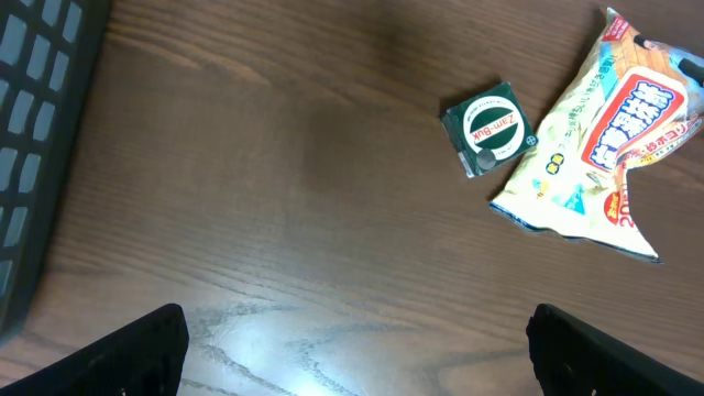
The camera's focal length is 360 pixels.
the teal packet at column 485, row 122 range from camera: 30.4 cm.
required jaw opening for the teal packet at column 485, row 122: 6.5 cm.
the snack bag at column 624, row 116 depth from viewpoint: 28.9 cm.
the snack bag at column 624, row 116 ↔ the teal packet at column 485, row 122 distance: 11.0 cm.
